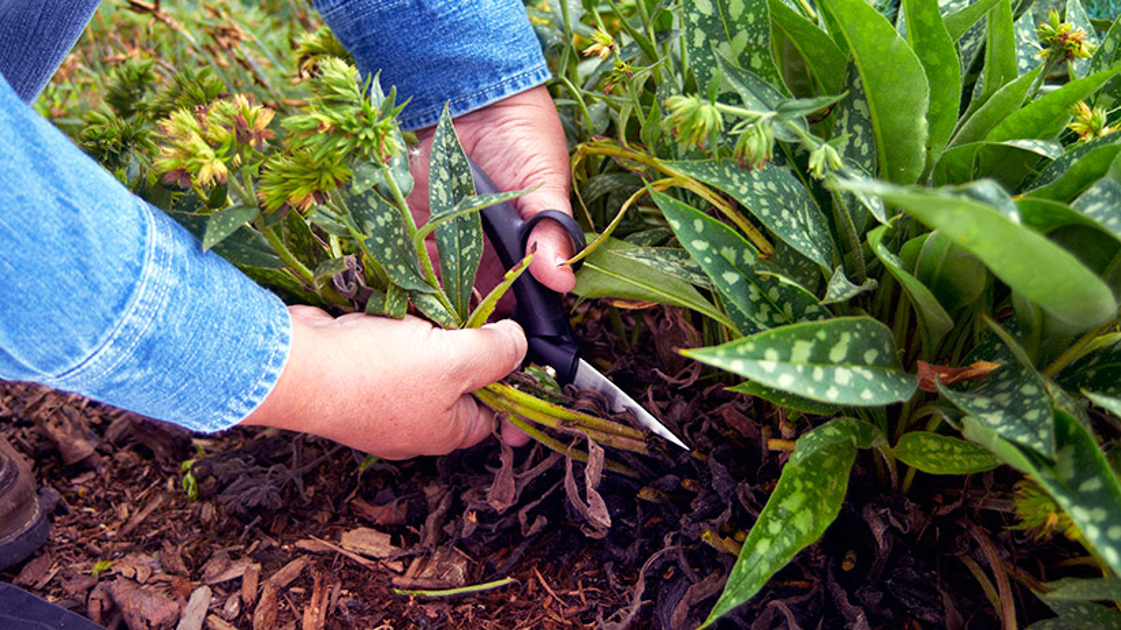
Looking at this photo, what's the depth of the metal blade at <619, 400>? Give it in centimetres.
62.1 cm
is the camera less than 30 cm away from the pruning shears at <550, 307>
no
Find the depth of point <735, 17>. Give it in centimetres.
55.3 cm
How far is point <173, 319> from me, looking through this camera? Give it in centimetres.
50.5 cm
How far would I have to move to get from the pruning shears at <550, 307> to the metal blade at <619, 400> in a straight line? Give it in centimetres.
7.5 cm
